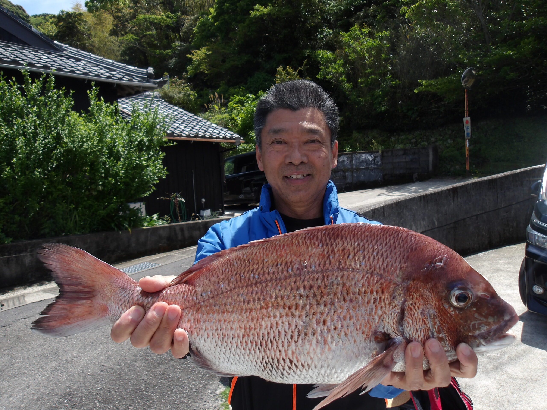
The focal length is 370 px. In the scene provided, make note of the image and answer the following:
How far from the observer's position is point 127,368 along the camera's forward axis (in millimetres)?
3891

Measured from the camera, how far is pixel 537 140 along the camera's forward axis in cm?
1575

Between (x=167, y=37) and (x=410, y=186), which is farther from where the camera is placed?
(x=167, y=37)

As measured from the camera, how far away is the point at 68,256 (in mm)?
1649

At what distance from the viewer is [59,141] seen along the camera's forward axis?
7828mm

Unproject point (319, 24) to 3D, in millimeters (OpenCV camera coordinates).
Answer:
(3515, -13890, 28031)

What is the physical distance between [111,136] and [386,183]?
12.5 metres

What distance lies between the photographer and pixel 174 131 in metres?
12.3

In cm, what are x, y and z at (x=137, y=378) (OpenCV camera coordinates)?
(-136, 175, 368)

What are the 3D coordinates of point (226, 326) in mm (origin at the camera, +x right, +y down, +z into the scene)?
(-198, 516, 1547)

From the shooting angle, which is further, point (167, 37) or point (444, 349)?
point (167, 37)

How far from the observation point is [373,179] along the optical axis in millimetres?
17188

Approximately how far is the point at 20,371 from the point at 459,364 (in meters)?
4.46

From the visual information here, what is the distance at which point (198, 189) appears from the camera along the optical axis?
546 inches

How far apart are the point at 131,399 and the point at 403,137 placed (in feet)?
66.5

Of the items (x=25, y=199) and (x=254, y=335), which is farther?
(x=25, y=199)

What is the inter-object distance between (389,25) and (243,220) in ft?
81.8

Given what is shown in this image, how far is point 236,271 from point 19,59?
9929 millimetres

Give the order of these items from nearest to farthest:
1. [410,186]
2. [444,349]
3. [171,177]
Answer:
[444,349]
[171,177]
[410,186]

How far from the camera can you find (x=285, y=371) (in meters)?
1.46

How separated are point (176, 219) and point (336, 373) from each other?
1186 centimetres

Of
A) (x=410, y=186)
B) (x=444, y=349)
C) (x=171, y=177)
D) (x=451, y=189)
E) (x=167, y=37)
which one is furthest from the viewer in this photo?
(x=167, y=37)

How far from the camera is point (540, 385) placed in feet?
10.5
